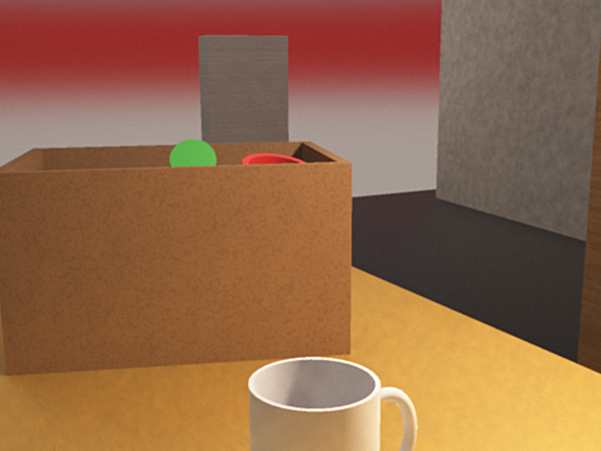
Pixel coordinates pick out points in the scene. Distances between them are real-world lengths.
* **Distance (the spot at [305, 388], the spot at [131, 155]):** 22.0 in
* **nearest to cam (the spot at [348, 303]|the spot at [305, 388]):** The spot at [305, 388]
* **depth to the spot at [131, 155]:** 40.3 in
